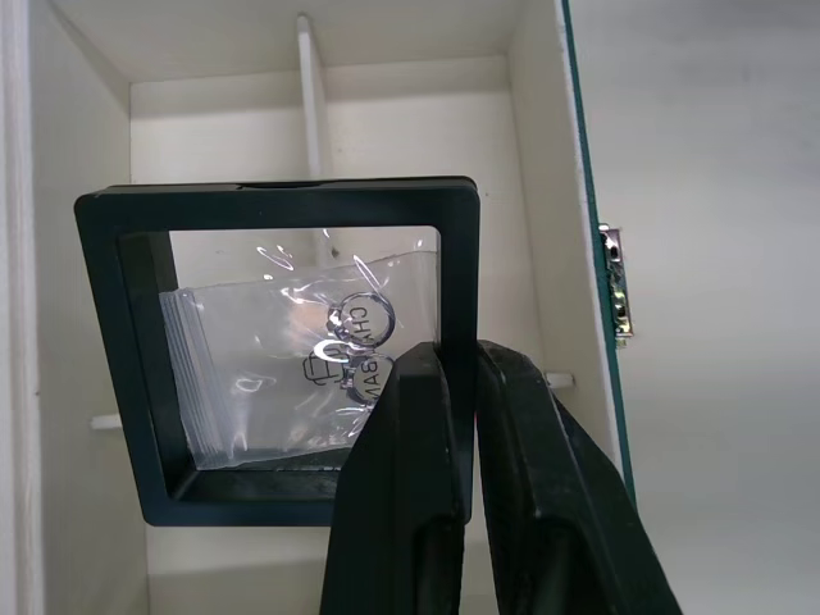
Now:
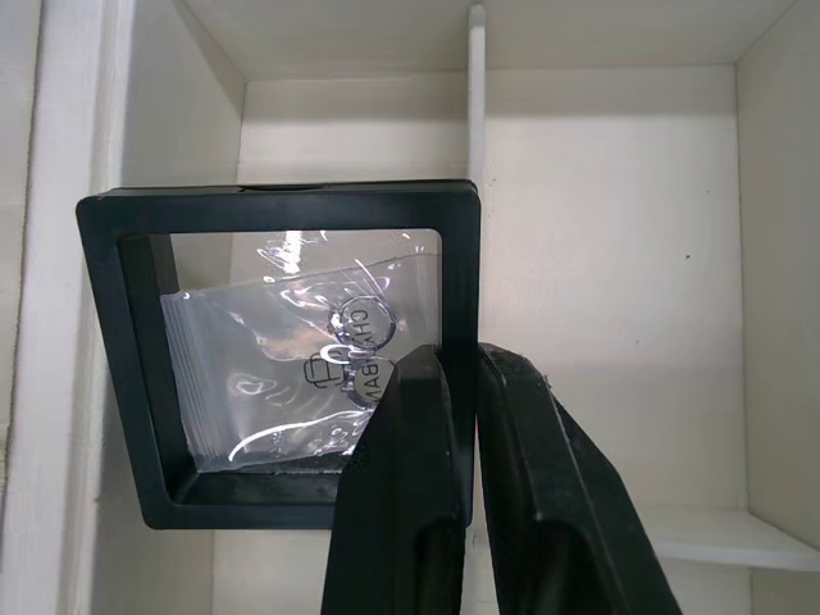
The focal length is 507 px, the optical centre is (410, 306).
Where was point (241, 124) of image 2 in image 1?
[129, 124]
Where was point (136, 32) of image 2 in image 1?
[31, 46]
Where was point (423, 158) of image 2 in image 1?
[280, 140]
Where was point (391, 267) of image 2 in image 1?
moved
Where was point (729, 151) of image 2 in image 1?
[507, 123]
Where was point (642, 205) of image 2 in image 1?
[448, 166]
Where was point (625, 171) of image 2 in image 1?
[434, 141]
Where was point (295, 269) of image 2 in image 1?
moved
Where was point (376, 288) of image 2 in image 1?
moved
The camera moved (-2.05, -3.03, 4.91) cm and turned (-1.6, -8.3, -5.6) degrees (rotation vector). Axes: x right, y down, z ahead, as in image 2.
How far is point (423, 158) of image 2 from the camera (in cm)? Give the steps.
Same point in image 1: (280, 140)
Lens distortion: small
With the camera's turn undone = (280, 140) rotated by (1.6, 8.3, 5.6) degrees = (372, 120)
Disparity in x = 372 - 423 = -51 px
Pixels from centre = 372 - 410 = -38 px
Depth = (focal length * move right - pixels from centre * move ahead) / disparity = (507 * (-2.05) - (-38) * 4.91) / (-51) = (-1039.35 - (-186.58)) / (-51) = -852.77 / (-51) = 16.7 cm
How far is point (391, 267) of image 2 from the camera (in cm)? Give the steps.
Same point in image 1: it moved, so can't triangulate
Depth by eye ~ 10.2 cm
